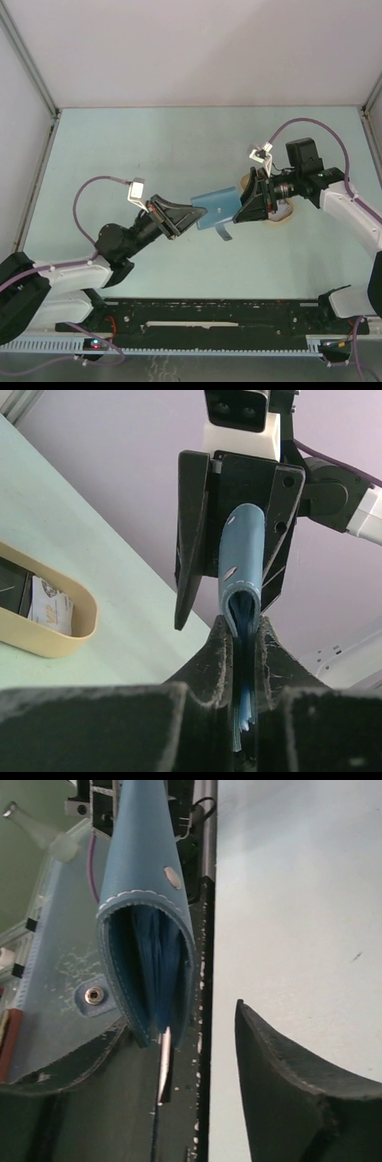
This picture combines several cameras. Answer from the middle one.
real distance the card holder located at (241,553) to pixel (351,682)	15.4 inches
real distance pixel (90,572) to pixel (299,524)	16.9 inches
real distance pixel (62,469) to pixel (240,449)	26.8 inches
